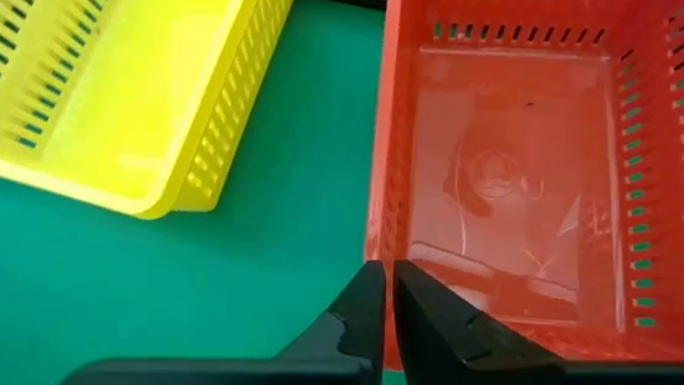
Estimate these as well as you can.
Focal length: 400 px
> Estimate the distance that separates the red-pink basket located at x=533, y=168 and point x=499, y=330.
Roughly 12.3cm.
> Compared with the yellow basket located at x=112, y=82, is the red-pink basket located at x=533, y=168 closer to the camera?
Yes.
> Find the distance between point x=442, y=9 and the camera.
Roughly 17.2cm.
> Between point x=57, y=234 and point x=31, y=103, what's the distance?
Roughly 5.9cm.
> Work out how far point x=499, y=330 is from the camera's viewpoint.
Roughly 6.5cm.
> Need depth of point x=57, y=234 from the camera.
Roughly 18.8cm.
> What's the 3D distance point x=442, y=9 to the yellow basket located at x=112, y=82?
Roughly 15.7cm.
